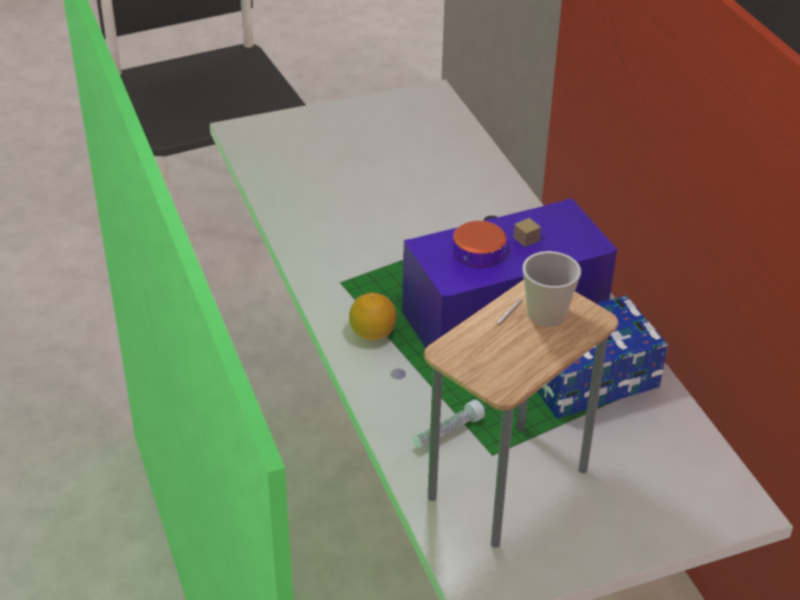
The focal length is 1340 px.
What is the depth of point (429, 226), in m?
2.475
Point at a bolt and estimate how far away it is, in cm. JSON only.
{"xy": [453, 422], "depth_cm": 205.3}
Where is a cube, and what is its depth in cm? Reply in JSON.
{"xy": [527, 232], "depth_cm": 215.6}
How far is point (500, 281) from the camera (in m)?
2.106
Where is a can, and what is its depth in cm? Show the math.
Position in the image: (479, 243)
Edges: (453, 244), (505, 244)
Apparent size = 505 - 453 = 52 px
Physical size: about 8.3 cm
Distance = focal length * physical size / apparent size = 1340 * 8.3 / 52 = 213.9 cm
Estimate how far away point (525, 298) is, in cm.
186.0
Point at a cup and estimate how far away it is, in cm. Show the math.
Position in the image: (549, 287)
Edges: (552, 252), (552, 325)
Apparent size = 325 - 252 = 73 px
Physical size: about 9.9 cm
Distance = focal length * physical size / apparent size = 1340 * 9.9 / 73 = 181.7 cm
